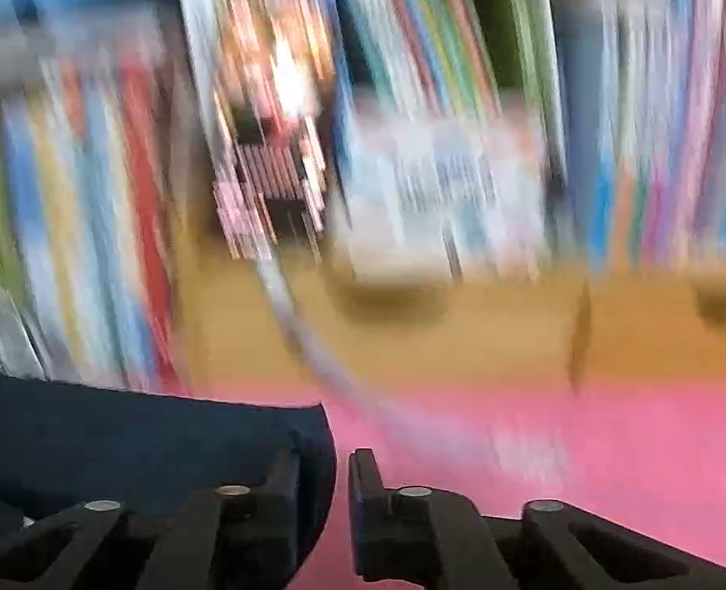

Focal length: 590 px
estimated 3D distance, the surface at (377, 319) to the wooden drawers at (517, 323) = 0.083 meters.
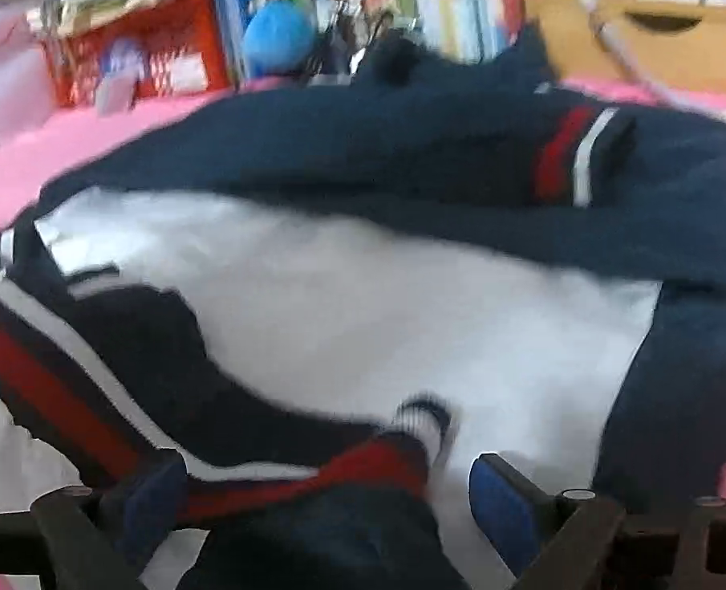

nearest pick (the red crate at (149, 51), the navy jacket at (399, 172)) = The navy jacket.
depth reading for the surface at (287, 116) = 0.411 meters.
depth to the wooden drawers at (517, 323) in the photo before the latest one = 0.350 meters.
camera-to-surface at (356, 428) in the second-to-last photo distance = 0.333 meters.
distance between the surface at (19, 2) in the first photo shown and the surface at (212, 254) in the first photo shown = 0.219 meters.
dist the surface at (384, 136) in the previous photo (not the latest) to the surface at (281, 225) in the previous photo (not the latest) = 0.087 meters.
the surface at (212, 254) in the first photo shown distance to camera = 0.352 meters.
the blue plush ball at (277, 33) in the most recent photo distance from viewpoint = 0.576 meters.
